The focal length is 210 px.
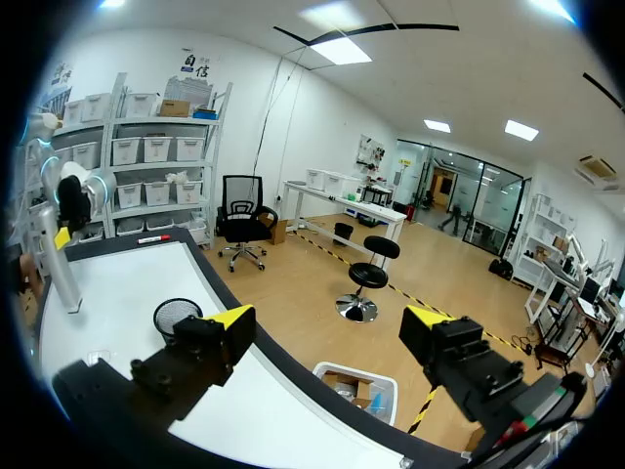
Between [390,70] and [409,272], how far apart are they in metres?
2.970

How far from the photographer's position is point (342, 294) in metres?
1.885

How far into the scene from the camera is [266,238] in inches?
74.78

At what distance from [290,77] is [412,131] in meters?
4.187

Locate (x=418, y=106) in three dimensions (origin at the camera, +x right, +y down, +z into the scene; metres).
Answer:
(1.913, -2.607, 3.294)

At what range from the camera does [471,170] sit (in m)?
4.592

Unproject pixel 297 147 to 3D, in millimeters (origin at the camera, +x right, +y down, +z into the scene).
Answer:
(-435, -1394, 3048)

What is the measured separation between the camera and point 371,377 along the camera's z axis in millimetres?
783

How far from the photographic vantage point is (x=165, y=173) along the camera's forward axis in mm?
1612

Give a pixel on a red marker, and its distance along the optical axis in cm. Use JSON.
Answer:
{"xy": [154, 238], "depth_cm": 58.3}

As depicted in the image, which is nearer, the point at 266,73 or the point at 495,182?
the point at 266,73

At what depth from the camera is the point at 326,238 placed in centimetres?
314.6

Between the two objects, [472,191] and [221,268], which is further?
[472,191]

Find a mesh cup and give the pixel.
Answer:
(177, 318)

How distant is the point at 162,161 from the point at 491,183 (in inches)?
272.34

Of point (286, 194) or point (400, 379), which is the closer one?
point (400, 379)

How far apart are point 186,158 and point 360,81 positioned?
3.055 m

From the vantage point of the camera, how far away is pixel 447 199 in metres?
5.102

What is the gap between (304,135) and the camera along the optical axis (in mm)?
3062
